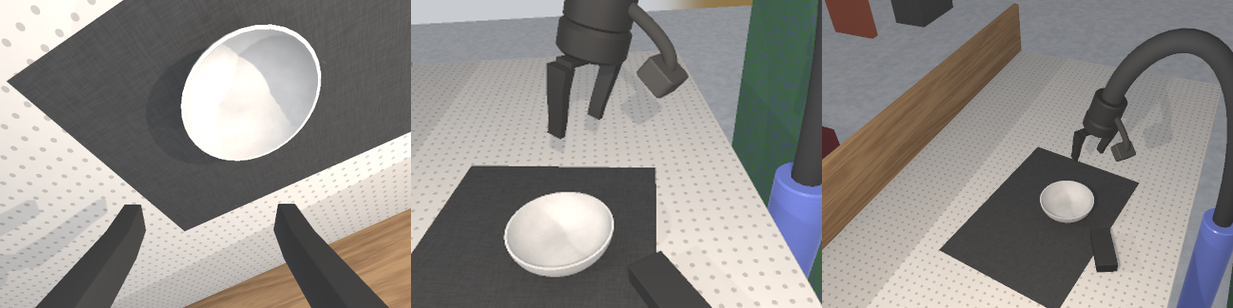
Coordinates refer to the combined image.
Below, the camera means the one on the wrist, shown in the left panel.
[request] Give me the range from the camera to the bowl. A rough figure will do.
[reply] 24 cm.
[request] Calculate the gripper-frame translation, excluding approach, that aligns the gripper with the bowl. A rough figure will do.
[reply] 5 cm to the right, 4 cm up.
